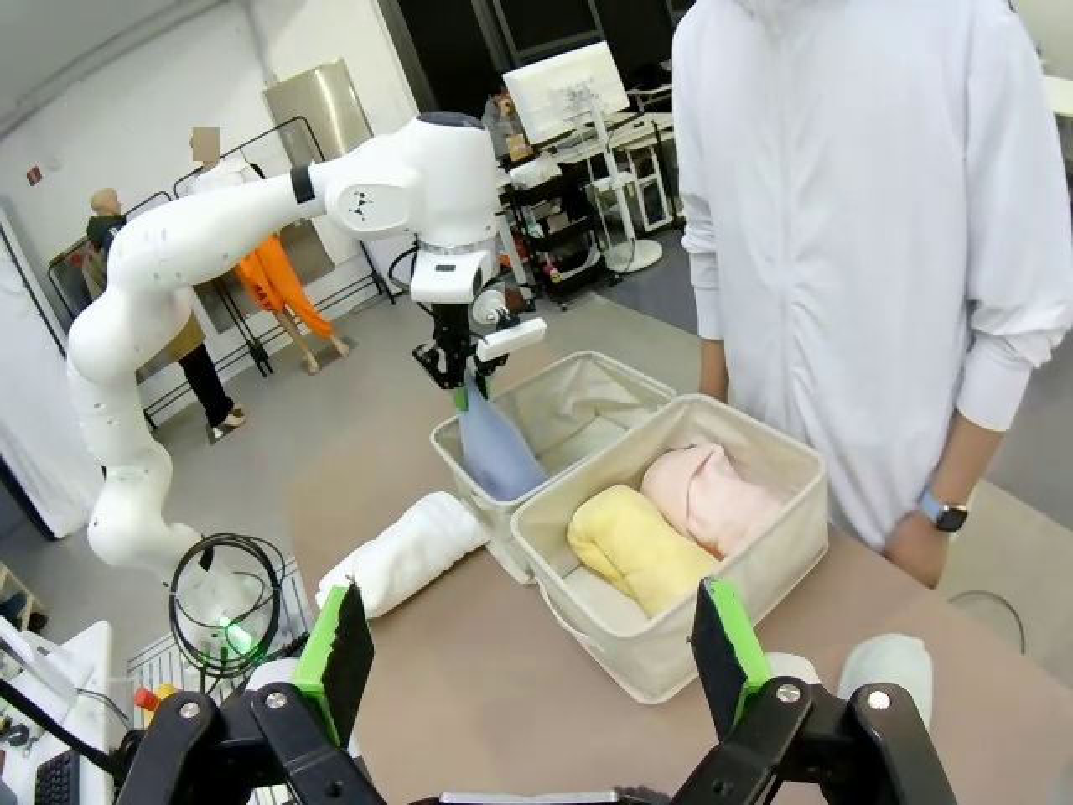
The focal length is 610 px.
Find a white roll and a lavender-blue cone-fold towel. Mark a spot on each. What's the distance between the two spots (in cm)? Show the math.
White roll: pixel (404, 555), depth ≈ 74.6 cm
Lavender-blue cone-fold towel: pixel (498, 450), depth ≈ 77.7 cm
Difference across the image ≈ 17.8 cm
Depth difference = 77.7 − 74.6 = 3.1 cm
Distance = √(difference across the image² + depth difference²) = √(17.8² + 3.1²) = 18.1 cm
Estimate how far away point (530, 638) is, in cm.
67.3
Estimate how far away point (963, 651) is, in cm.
47.3
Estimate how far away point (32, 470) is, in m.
2.972
